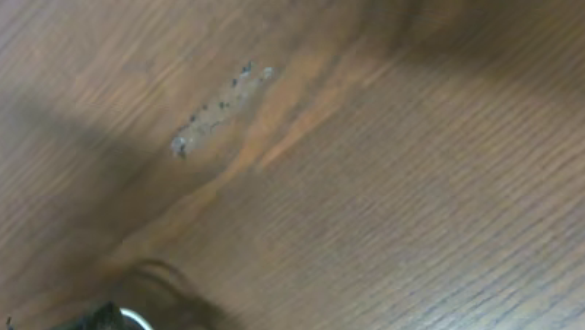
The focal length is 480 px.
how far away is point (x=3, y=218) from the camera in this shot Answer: about 14.6 in
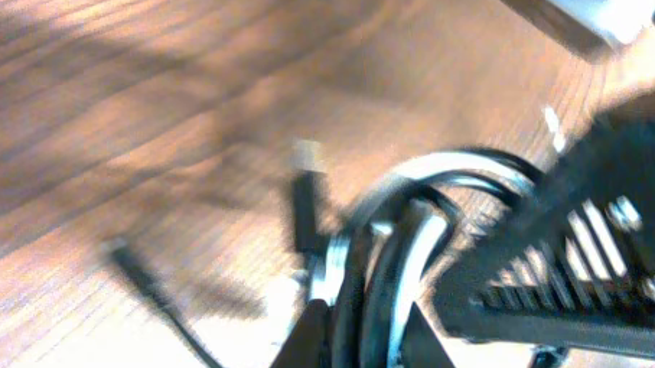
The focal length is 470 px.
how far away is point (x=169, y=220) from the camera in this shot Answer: about 8.5 in
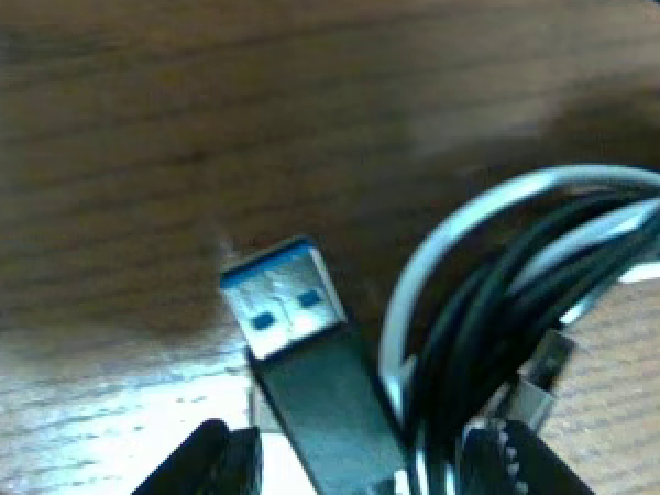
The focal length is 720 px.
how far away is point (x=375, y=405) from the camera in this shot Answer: about 3.7 in
